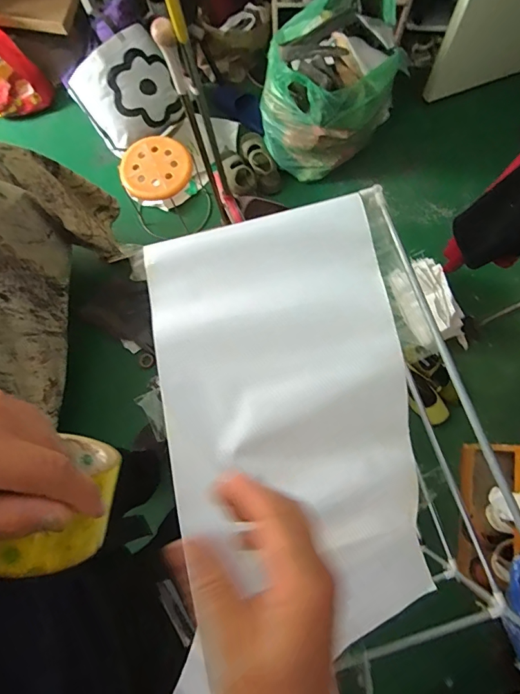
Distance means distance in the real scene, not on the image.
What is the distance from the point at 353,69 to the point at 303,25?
24.6cm

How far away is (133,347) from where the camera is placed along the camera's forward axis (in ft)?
4.811

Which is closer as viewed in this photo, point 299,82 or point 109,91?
point 299,82

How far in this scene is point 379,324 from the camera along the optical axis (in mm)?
474

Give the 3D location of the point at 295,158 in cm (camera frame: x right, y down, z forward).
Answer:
(13.5, -70.8, 149.2)

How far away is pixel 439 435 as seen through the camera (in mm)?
1324

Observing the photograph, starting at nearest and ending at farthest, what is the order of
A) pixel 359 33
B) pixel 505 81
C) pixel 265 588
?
pixel 265 588 < pixel 359 33 < pixel 505 81

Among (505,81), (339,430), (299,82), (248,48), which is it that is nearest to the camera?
(339,430)

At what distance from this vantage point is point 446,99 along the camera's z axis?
5.225 ft

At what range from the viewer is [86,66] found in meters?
1.329

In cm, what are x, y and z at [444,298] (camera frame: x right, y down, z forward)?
(60.5, -15.9, 128.7)

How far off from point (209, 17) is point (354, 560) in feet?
6.423

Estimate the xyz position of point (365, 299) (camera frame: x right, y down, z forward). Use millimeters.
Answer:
(128, -57, 480)

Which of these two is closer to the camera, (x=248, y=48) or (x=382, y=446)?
(x=382, y=446)

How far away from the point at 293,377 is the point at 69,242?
1056mm

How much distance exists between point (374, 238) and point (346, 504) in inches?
13.04

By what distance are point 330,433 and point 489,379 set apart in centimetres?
114.0

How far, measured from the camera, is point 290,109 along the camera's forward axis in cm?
133.7

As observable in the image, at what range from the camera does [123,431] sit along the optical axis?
1.395 metres

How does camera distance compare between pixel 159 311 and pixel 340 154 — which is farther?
pixel 340 154

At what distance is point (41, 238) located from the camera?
1120mm

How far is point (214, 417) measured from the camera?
463mm

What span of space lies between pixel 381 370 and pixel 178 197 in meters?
1.371
